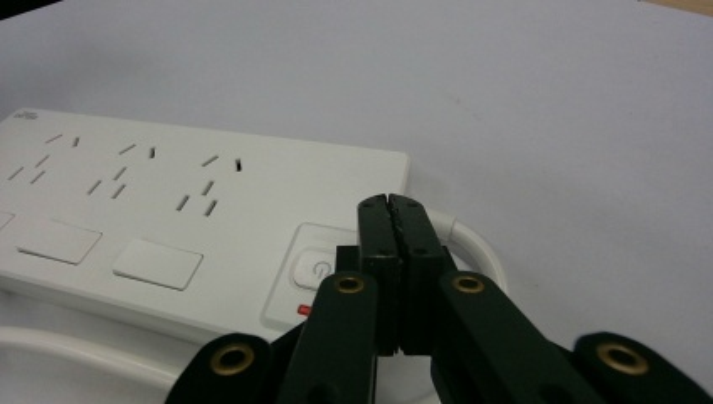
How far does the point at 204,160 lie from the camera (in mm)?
156

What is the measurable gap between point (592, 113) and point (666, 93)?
1.79 inches

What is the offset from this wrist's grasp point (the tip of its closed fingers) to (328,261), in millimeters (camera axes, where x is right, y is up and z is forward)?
(-18, -13, 6)

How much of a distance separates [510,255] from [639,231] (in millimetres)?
53

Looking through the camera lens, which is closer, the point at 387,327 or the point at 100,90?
the point at 387,327

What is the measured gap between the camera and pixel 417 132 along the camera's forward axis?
192 millimetres

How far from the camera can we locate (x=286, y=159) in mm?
153

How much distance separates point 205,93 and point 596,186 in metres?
0.222

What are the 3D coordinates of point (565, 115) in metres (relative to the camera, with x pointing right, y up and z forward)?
(0.110, 0.045, 0.191)

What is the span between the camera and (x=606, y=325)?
123 mm

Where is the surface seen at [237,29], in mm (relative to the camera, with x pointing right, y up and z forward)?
(-92, 135, 285)

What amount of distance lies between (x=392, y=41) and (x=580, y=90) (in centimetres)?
12.2

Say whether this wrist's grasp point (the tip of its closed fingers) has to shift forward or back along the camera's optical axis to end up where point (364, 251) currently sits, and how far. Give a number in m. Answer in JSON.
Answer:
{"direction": "back", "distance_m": 0.035}

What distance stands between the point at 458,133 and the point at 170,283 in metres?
0.146

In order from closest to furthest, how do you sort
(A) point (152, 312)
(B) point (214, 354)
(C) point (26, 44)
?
(B) point (214, 354)
(A) point (152, 312)
(C) point (26, 44)

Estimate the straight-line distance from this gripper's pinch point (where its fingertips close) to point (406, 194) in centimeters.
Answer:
3.4

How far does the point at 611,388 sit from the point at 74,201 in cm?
18.1

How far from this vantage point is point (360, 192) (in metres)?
0.138

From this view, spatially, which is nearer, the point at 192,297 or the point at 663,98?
the point at 192,297

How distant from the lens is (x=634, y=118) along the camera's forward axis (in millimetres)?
185

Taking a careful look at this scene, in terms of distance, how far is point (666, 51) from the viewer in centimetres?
22.0

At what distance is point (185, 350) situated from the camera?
0.426ft

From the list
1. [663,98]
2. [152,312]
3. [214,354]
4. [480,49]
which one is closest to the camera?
[214,354]

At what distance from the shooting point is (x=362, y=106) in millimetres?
209

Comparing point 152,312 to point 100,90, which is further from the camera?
point 100,90

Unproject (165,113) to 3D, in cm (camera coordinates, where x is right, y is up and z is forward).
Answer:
(-11.6, 5.4, 22.2)

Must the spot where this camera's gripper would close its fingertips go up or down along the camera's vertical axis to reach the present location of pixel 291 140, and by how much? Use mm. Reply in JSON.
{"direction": "up", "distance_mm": 33}
